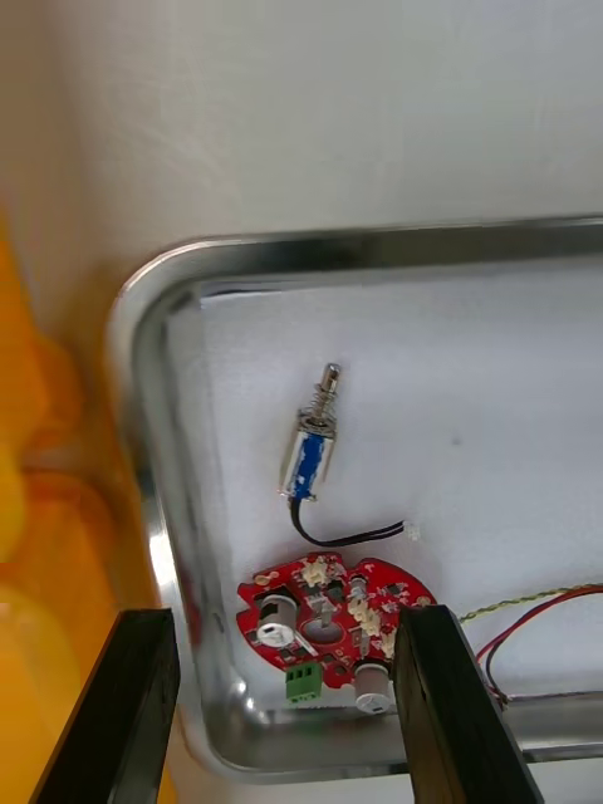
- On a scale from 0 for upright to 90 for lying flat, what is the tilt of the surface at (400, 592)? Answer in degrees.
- 83 degrees
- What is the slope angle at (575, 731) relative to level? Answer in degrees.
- 73 degrees
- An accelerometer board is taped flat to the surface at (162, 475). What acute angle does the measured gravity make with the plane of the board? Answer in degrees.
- 23 degrees
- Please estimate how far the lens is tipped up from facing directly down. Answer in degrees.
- 24 degrees
